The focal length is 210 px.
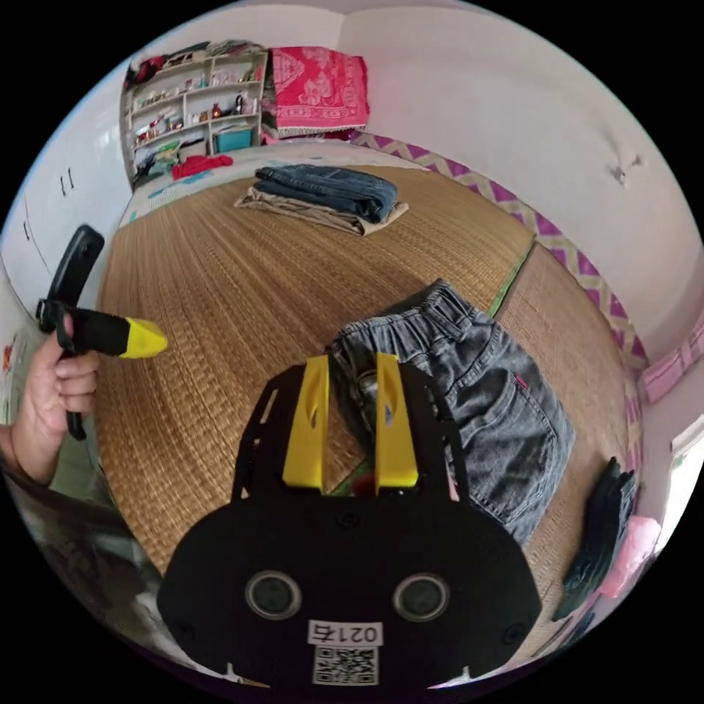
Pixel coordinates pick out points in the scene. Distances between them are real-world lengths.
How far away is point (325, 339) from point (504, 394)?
258 mm

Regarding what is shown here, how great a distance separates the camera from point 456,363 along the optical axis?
0.841ft

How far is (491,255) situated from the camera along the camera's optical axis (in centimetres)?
52.8

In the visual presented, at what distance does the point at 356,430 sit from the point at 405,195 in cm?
83.5

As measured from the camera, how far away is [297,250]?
362 mm

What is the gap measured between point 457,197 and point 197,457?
136.0 cm

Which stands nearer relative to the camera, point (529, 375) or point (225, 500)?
point (225, 500)

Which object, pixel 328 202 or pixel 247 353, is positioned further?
pixel 328 202

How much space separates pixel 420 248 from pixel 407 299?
208 millimetres

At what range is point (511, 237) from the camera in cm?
71.9

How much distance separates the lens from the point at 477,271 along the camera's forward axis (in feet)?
1.46

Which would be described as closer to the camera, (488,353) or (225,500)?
(225,500)

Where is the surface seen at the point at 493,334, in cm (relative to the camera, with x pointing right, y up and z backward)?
(20.5, 3.5, -26.7)

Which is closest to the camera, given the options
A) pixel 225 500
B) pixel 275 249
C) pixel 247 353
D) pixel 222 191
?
pixel 225 500

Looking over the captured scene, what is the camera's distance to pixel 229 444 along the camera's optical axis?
0.20 meters

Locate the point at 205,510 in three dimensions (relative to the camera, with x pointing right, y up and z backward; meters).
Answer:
(-0.162, -0.167, -0.153)

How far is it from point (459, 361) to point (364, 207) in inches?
14.93

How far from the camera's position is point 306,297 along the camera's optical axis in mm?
308

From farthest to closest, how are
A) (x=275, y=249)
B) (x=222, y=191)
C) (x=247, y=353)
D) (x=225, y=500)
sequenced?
(x=222, y=191)
(x=275, y=249)
(x=247, y=353)
(x=225, y=500)

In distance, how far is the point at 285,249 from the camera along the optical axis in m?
0.36

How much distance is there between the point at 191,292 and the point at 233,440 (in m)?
0.27

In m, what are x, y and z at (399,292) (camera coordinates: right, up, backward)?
(0.077, 0.113, -0.346)

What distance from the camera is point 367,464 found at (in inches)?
8.02
